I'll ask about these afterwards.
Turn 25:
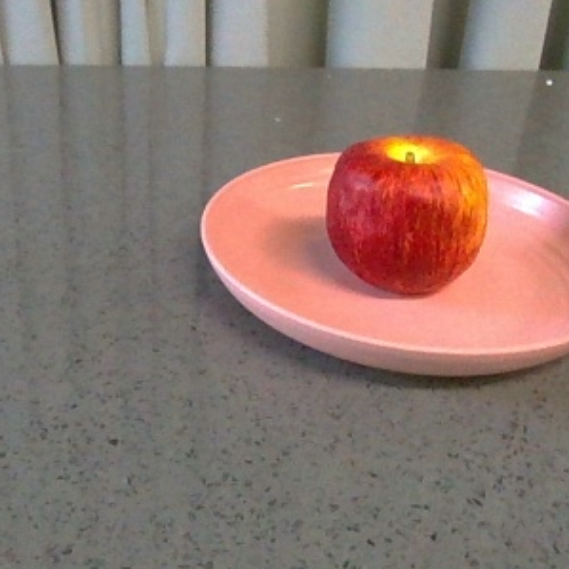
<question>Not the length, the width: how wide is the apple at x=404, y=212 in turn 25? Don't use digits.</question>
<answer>seven centimetres</answer>
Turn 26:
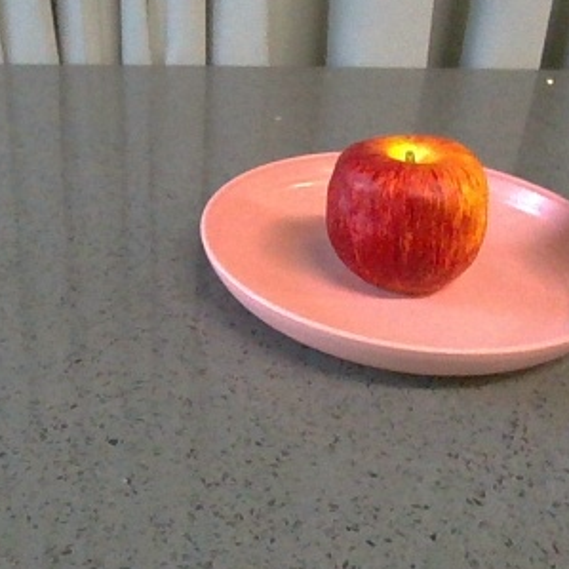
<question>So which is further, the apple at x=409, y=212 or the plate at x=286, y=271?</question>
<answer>the plate</answer>
